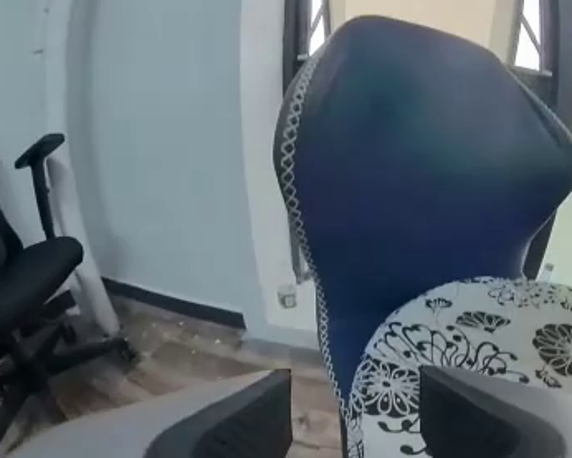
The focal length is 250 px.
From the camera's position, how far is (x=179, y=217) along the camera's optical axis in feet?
2.650

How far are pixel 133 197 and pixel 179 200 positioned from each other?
0.223 metres

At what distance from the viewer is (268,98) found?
0.736 metres

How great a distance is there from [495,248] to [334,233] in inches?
9.52

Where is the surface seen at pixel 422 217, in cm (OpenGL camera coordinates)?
(16.4, 1.6, -27.3)

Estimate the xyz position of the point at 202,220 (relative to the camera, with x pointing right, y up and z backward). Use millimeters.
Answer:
(-256, 26, -779)

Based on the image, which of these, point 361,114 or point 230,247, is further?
point 230,247

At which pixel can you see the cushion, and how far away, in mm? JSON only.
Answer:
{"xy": [546, 339], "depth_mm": 167}

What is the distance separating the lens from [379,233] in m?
0.280

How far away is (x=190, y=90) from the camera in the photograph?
68.0 centimetres

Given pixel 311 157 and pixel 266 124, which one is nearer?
pixel 311 157

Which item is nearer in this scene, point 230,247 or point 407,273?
point 407,273

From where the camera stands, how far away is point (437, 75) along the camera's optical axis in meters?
0.239

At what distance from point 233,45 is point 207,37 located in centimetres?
9.7

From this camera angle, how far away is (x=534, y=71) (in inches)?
19.46

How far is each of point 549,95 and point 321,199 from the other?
35.55 inches

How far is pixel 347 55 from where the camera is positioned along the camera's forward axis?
24.2 centimetres

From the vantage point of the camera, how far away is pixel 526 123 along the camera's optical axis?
0.240 meters
